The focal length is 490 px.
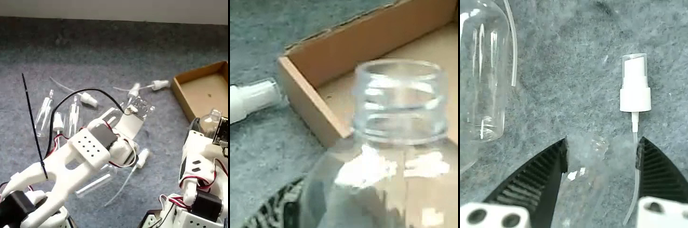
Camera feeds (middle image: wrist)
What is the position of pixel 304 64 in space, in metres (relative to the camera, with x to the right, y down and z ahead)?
(-0.025, -0.032, 0.312)

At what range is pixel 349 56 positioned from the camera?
33.1cm

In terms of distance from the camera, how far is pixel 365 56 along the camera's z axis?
13.41 inches

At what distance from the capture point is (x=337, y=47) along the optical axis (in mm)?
319

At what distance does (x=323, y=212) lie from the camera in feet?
0.350

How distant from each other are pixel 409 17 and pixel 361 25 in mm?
43

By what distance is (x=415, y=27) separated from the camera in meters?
0.351

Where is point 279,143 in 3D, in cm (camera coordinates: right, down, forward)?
(-4.0, 1.8, 30.9)

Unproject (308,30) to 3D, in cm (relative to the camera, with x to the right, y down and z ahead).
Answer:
(-2.7, -6.4, 37.4)

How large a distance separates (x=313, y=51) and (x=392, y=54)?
0.069 m

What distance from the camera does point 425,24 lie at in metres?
0.355

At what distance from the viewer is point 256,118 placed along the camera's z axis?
32.2 centimetres

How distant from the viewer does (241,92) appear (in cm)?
31.1

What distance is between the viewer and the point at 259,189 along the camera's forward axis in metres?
0.289
